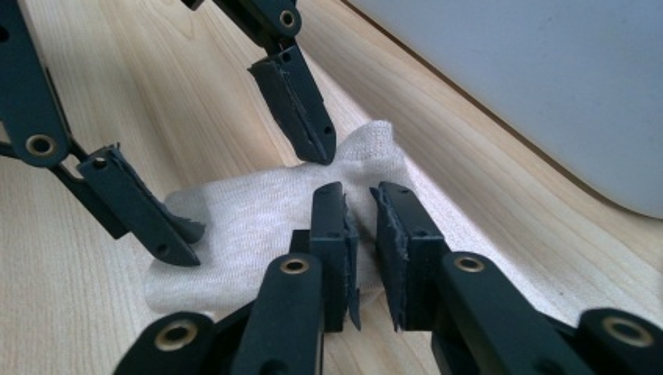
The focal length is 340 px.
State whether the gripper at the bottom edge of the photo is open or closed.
The gripper is slightly open, with a narrow gap between its jaws.
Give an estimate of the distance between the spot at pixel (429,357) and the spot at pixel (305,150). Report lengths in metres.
0.081
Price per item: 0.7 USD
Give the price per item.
The price per item is 0.7 USD.
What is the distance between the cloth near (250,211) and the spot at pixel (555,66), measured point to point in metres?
0.112
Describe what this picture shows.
Black robotic gripper fingers are positioned around a light-coloured piece of knitted fabric lying on a pale wood-grain surface, with a smooth pale object at the upper right.
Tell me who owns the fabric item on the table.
I can't tell from the photo who owns it.
